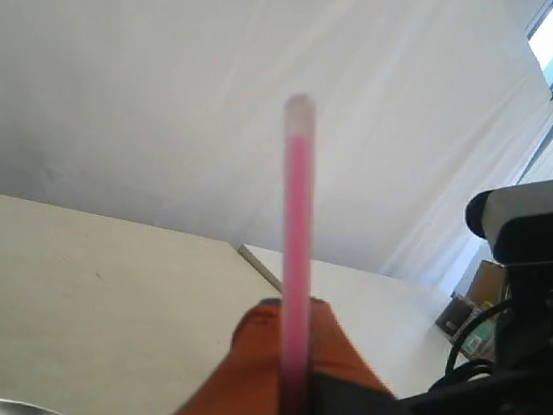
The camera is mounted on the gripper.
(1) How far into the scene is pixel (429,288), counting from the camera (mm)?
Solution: Roughly 2228 millimeters.
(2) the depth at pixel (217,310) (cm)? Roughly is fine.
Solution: Roughly 84 centimeters.
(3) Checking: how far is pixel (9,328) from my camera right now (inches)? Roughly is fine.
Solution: Roughly 21 inches.
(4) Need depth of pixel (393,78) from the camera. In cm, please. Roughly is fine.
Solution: Roughly 134 centimeters.
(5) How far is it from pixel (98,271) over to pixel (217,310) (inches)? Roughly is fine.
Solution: Roughly 8 inches.
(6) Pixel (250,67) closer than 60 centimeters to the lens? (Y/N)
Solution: N.
